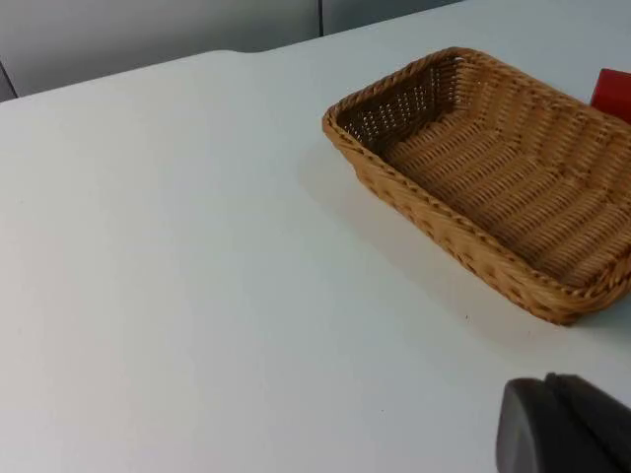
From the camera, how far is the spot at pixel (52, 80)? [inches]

29.9

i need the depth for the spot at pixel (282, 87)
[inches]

28.1

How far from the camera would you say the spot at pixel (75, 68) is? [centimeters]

75.9

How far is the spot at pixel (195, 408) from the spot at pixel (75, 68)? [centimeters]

51.5

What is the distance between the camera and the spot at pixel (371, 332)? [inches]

18.5

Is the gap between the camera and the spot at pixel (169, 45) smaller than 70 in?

Yes

